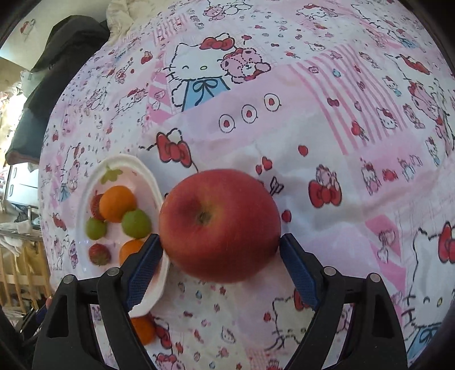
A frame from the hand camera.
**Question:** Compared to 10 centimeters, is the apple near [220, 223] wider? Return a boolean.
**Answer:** false

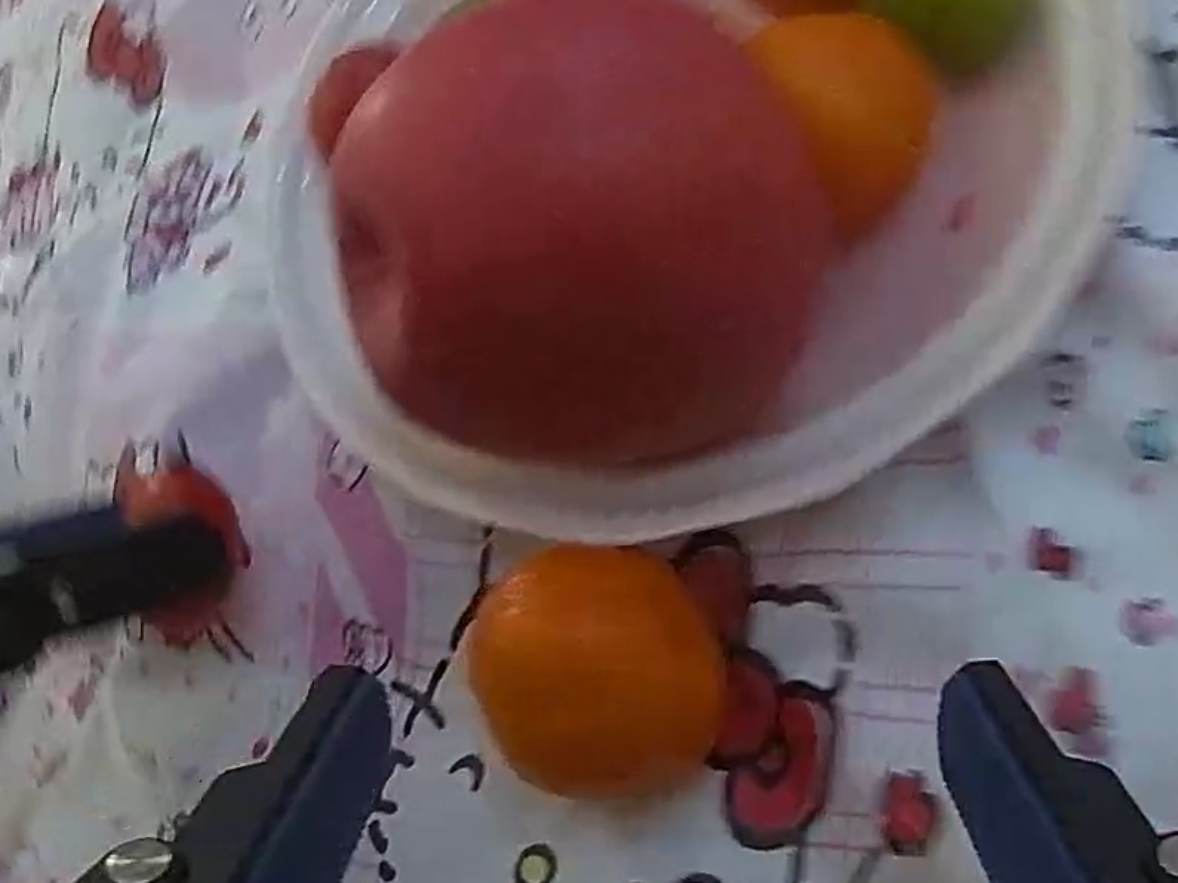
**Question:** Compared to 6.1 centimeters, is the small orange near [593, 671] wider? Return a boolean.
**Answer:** false

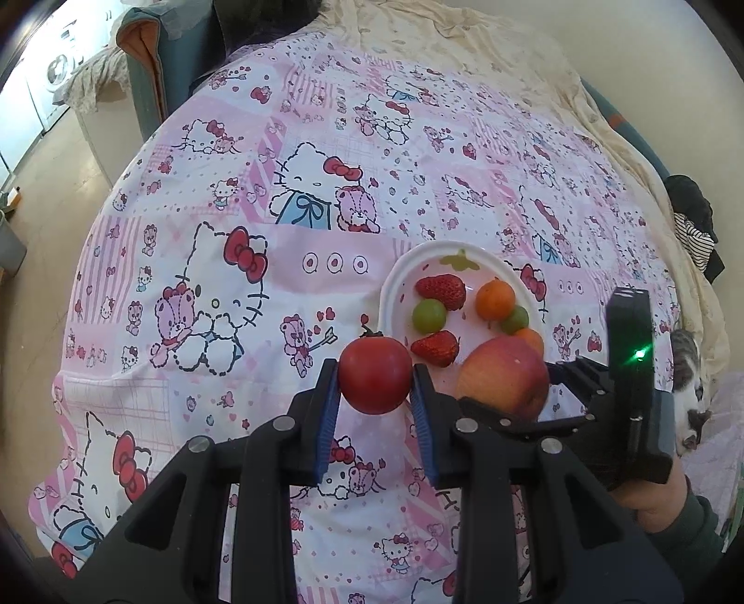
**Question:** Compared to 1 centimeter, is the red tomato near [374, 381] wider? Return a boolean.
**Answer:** true

